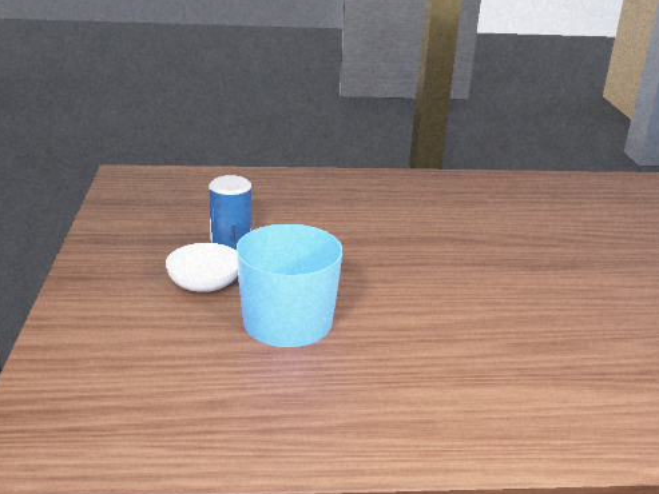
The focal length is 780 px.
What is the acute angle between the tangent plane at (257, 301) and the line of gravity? roughly 5°
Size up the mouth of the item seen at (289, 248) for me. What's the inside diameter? roughly 13.9 cm
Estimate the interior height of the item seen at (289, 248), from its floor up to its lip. roughly 11.6 cm
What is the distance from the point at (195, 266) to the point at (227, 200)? roughly 11.5 cm
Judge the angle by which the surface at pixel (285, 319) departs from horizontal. roughly 85°
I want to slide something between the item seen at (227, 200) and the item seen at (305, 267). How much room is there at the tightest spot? roughly 11.7 cm
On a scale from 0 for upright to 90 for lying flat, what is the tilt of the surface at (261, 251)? roughly 4°
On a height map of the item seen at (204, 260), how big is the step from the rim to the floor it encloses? roughly 3.5 cm
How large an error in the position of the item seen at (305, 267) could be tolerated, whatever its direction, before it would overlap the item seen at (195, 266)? roughly 3.9 cm
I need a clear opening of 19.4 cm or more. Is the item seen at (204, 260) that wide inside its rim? no
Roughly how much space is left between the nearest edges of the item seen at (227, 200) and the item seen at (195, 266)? roughly 1.8 cm
